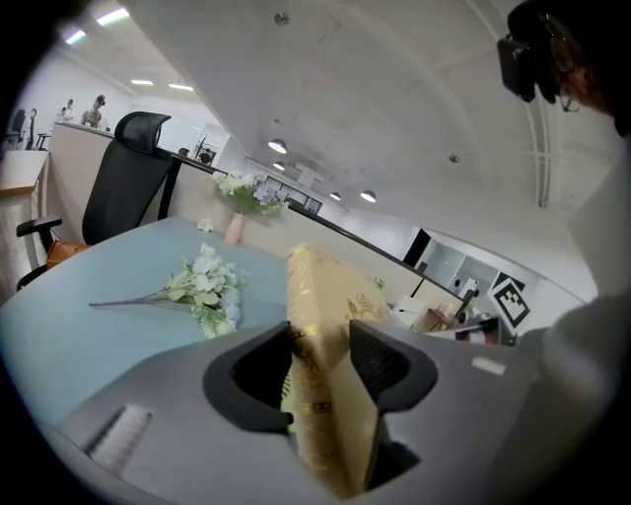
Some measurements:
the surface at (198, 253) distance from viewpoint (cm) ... 39.4
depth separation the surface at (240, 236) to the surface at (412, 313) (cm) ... 34.0
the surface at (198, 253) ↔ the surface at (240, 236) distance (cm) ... 23.0
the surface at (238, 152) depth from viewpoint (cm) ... 463.2
